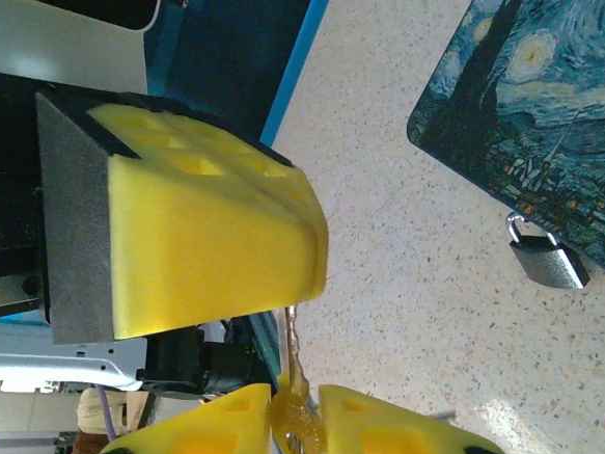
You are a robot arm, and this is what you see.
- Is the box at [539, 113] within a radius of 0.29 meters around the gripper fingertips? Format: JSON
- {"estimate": true}
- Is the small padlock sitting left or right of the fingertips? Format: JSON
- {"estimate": "right"}
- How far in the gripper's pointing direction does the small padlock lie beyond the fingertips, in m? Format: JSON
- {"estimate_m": 0.120}
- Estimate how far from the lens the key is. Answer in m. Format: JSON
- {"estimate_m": 0.090}
